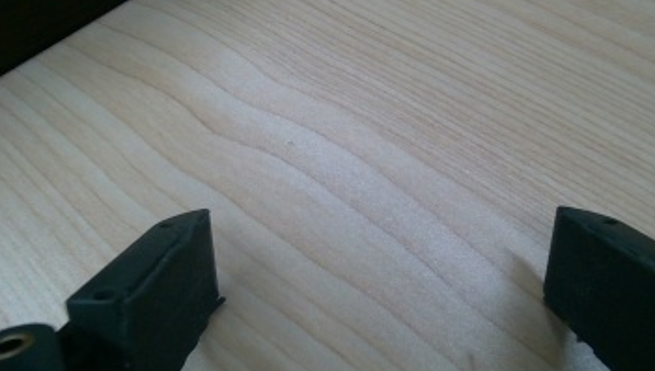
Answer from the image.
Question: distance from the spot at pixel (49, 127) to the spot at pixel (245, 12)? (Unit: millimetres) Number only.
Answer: 78

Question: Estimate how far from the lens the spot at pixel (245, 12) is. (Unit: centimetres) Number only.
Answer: 15.6

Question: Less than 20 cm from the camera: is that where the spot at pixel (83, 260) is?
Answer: yes

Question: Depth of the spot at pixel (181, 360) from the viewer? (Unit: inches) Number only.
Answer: 2.8

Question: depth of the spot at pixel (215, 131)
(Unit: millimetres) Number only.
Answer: 127

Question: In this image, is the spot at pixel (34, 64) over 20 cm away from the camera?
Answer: no

